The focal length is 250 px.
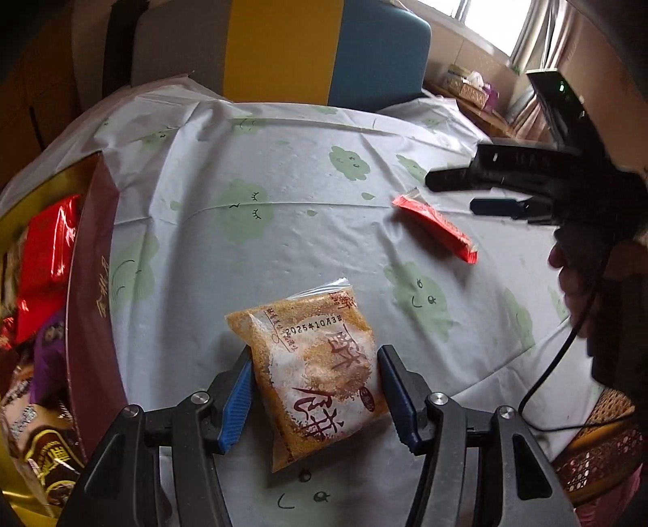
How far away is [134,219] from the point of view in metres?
0.15

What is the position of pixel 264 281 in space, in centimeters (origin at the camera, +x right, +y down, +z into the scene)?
(-3.3, -0.1, 15.0)

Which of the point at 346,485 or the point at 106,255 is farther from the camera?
the point at 106,255

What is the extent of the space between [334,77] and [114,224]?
2.834 ft

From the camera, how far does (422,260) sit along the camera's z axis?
187 millimetres

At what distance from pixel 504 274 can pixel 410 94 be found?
0.89 m

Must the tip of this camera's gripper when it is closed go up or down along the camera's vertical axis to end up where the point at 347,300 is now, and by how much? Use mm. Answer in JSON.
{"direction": "up", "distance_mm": 26}

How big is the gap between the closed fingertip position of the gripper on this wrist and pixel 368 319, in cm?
3.8

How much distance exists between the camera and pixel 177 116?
0.26 meters

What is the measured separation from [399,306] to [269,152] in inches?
7.66

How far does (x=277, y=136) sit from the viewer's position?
9.79 inches

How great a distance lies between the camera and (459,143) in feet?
1.27

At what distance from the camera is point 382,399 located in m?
0.10

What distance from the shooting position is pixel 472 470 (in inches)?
4.05

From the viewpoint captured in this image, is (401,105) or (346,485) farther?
(401,105)

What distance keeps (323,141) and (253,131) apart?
8.4 centimetres

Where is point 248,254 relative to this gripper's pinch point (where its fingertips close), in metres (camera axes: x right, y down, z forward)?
(-0.046, -0.054, 0.027)

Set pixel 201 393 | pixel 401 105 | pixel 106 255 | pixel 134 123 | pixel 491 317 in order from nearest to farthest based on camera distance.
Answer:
pixel 201 393 < pixel 106 255 < pixel 491 317 < pixel 134 123 < pixel 401 105

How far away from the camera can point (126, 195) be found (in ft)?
0.55

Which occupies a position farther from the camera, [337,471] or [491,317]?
[491,317]

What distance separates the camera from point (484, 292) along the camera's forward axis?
18.6cm

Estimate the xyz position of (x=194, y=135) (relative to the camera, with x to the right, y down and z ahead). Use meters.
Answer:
(-0.147, -0.176, 0.231)

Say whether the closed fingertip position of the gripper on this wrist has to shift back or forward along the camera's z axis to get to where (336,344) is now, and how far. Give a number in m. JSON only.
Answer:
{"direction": "back", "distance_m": 0.021}

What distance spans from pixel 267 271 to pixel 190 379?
80 millimetres

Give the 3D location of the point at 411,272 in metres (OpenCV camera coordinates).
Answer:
(0.070, -0.008, 0.178)

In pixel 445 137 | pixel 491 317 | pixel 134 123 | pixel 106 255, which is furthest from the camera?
pixel 445 137

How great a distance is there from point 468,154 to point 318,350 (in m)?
0.48
